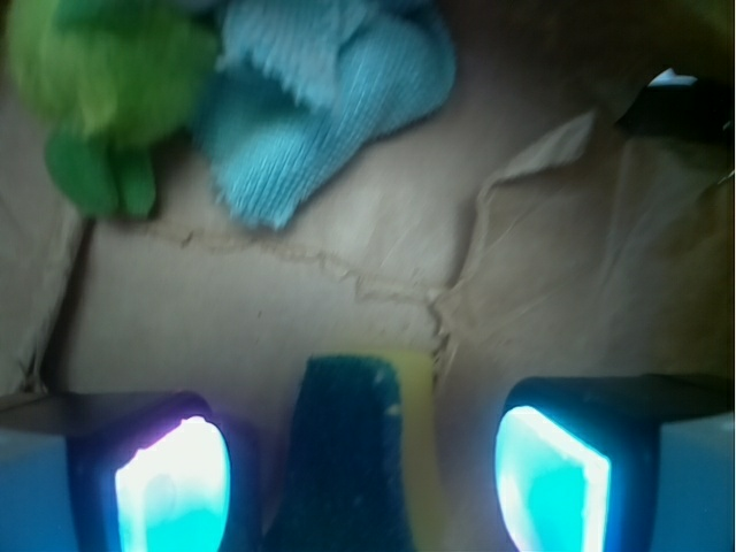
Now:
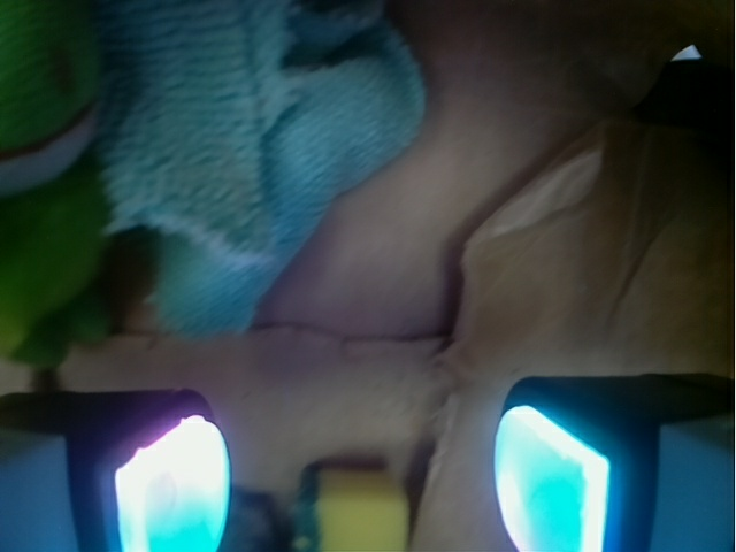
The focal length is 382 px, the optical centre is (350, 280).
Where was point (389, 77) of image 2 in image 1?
[434, 45]
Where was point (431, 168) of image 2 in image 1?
[453, 139]
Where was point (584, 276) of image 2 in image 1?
[574, 254]
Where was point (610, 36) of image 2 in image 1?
[598, 60]
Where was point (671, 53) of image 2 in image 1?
[649, 77]
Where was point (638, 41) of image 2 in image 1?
[620, 67]
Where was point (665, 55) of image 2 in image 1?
[644, 79]
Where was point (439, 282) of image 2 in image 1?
[449, 238]
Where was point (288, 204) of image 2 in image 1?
[348, 106]
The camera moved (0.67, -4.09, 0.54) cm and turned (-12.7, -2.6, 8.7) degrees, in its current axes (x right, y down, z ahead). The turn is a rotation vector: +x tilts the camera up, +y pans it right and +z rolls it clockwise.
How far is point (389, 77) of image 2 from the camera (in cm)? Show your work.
Same point in image 1: (434, 45)
Lens distortion: too large to triangulate
Depth ≈ 6.8 cm
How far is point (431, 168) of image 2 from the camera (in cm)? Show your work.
Same point in image 1: (453, 139)
Lens distortion: small
Corrected for the turn = (453, 139) rotated by (12.7, 2.6, -8.7) degrees = (453, 12)
Parallax in y = 12 − 168 = -156 px
Pixels from centre = 12 − 280 = -268 px
Depth = (focal length × move down − pixels from centre × move ahead) ÷ parallax = (382 × (-4.09) − (-268) × 0.54) ÷ (-156) = (-1562.38 − (-144.72)) ÷ (-156) = -1417.66 ÷ (-156) = 9.1 cm
